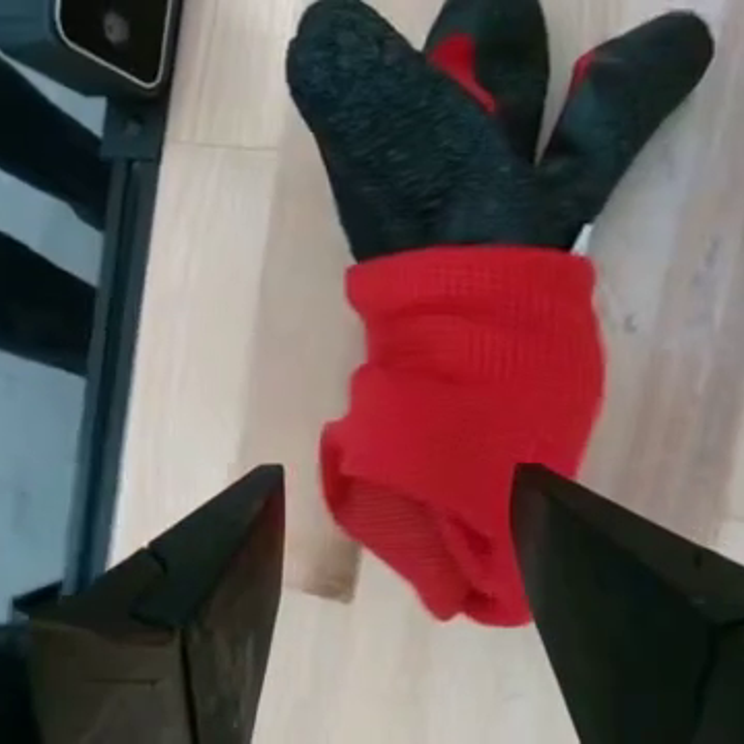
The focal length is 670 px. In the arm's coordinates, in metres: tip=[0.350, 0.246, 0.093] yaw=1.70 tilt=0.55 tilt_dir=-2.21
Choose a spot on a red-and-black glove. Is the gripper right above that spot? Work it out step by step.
Red-and-black glove: at (476, 389)
Where the gripper would land: (446, 470)
Offset right in the picture ≈ 0.006 m
Offset up in the picture ≈ 0.017 m
Picture right, in the arm's axes = (cos(yaw), sin(yaw)) = (cos(1.70), sin(1.70)) = (-0.129, 0.992)
Picture up, in the arm's axes = (-sin(yaw), cos(yaw)) = (-0.992, -0.129)
Move = offset right * picture right + offset up * picture up = 0.006 * (-0.129, 0.992) + 0.017 * (-0.992, -0.129) = (-0.018, 0.004) m
Goal = tip + move = (0.350, 0.246) + (-0.018, 0.004) = (0.332, 0.250) m
Length of the move = sqrt((-0.018)^2 + 0.004^2) = 0.018 m
Lined up (within 0.02 m)? 0.018 < 0.02, so yes
